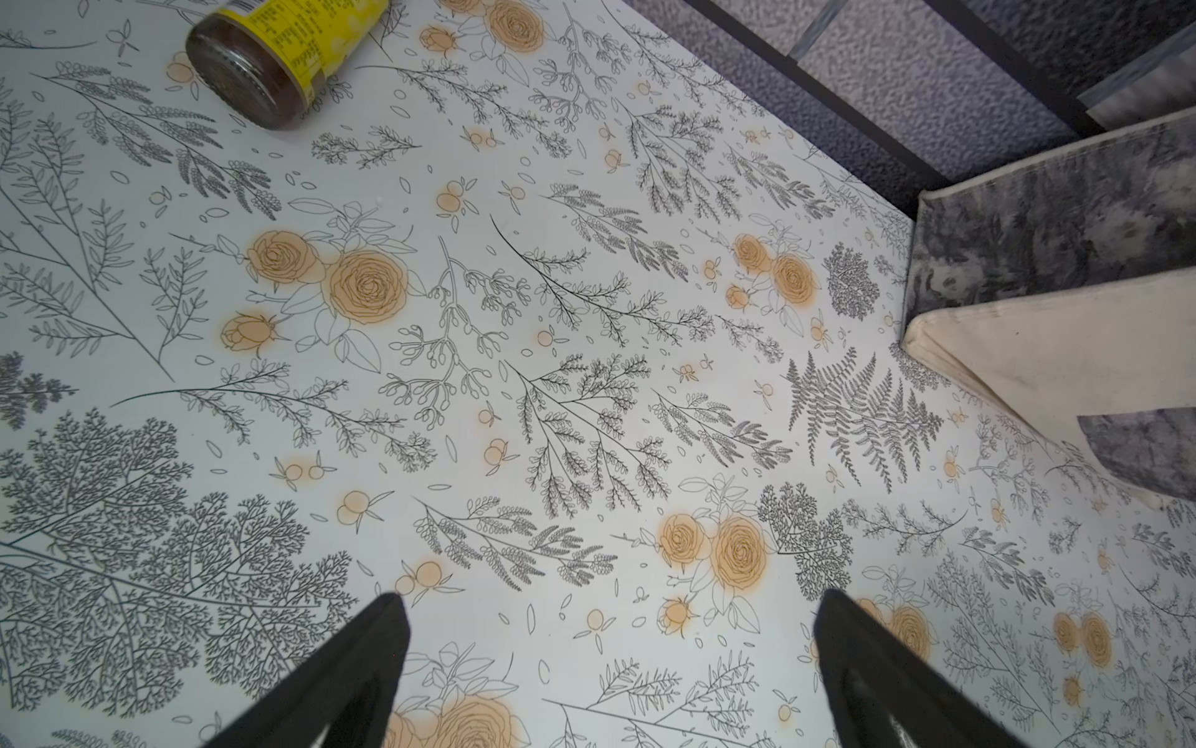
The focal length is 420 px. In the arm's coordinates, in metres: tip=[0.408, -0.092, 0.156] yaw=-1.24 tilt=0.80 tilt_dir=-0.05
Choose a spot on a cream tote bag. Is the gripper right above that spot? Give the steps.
Cream tote bag: pixel (1068, 337)
Spot straight below the gripper: (511, 542)
Offset right in the image ≈ 0.347 m
Offset up in the image ≈ 0.115 m
Image right, in the arm's axes = (cos(yaw), sin(yaw)) = (cos(-1.24), sin(-1.24)) = (0.325, -0.946)
Image up, in the arm's axes = (-sin(yaw), cos(yaw)) = (0.946, 0.325)
Move = offset right × image right + offset up × image up = 0.347 × (0.325, -0.946) + 0.115 × (0.946, 0.325) = (0.222, -0.291) m
Target = tip + move = (0.408, -0.092) + (0.222, -0.291) = (0.630, -0.383) m
Length of the move = √(0.222² + (-0.291)²) = 0.366 m
Lined up (within 0.02 m)? 0.366 ≥ 0.02, so no
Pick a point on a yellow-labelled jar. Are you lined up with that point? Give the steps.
Yellow-labelled jar: pixel (277, 58)
Spot straight below the gripper: (511, 542)
Offset right in the image ≈ -0.123 m
Offset up in the image ≈ 0.204 m
Image right, in the arm's axes = (cos(yaw), sin(yaw)) = (cos(-1.24), sin(-1.24)) = (0.325, -0.946)
Image up, in the arm's axes = (-sin(yaw), cos(yaw)) = (0.946, 0.325)
Move = offset right × image right + offset up × image up = -0.123 × (0.325, -0.946) + 0.204 × (0.946, 0.325) = (0.153, 0.183) m
Target = tip + move = (0.408, -0.092) + (0.153, 0.183) = (0.561, 0.091) m
Length of the move = √(0.153² + 0.183²) = 0.239 m
Lined up (within 0.02 m)? 0.239 ≥ 0.02, so no
